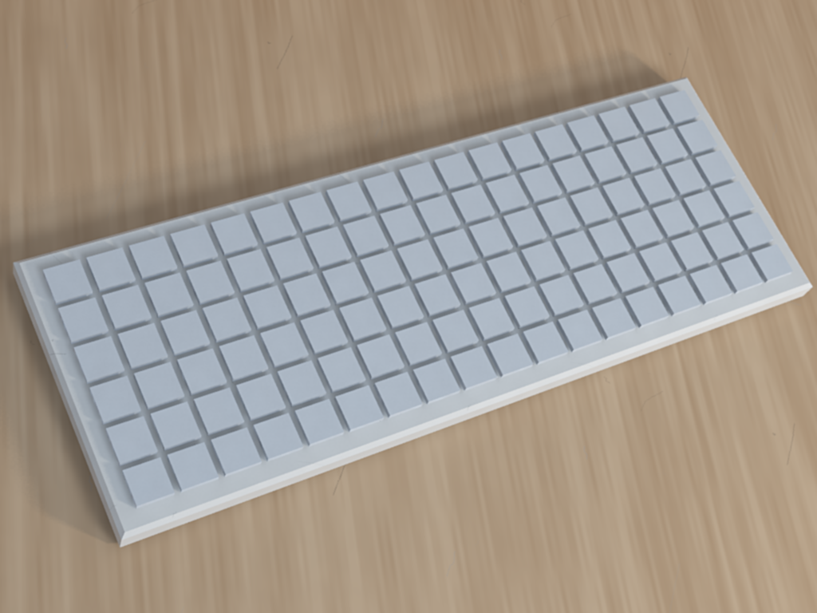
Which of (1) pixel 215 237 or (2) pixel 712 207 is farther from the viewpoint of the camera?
(2) pixel 712 207

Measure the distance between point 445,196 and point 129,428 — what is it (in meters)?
0.19

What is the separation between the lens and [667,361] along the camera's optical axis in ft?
2.17

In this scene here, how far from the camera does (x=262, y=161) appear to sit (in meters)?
0.66

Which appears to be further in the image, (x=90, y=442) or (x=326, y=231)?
(x=326, y=231)

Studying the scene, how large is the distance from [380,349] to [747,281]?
0.19 metres

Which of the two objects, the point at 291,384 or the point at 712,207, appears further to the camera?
the point at 712,207

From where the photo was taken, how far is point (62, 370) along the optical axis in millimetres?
572

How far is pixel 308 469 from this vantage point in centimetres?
58.1

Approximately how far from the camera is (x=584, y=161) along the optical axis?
2.251ft

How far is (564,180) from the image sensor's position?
2.212 feet

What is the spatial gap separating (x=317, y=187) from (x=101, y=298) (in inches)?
4.50

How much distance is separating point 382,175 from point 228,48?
0.10m

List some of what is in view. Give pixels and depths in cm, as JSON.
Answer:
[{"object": "keyboard", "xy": [396, 300], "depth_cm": 62.2}]

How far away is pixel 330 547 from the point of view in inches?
22.88

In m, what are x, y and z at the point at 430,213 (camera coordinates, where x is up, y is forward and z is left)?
(0.043, 0.647, -0.010)

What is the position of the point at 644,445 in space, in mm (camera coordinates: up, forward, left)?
(-64, 640, -108)

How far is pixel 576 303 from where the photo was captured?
645 mm
